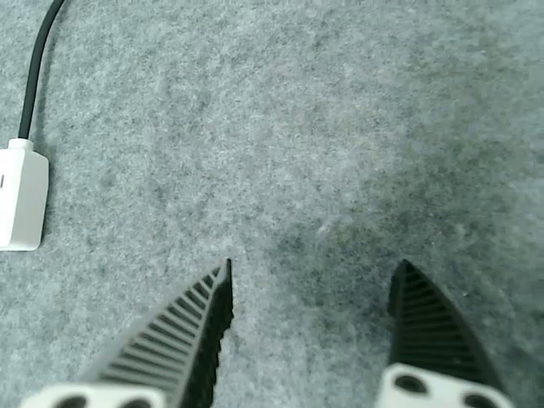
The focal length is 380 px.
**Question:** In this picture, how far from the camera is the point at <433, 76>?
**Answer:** Roughly 15.9 centimeters.

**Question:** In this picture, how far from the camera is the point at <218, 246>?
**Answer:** Roughly 16.6 centimeters.

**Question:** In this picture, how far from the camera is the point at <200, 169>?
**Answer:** Roughly 17.6 centimeters.

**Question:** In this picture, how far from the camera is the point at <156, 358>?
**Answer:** Roughly 8.2 centimeters.

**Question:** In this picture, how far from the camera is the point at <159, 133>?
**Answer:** Roughly 18.5 centimeters.

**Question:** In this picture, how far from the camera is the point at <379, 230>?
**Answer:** Roughly 15.1 centimeters.

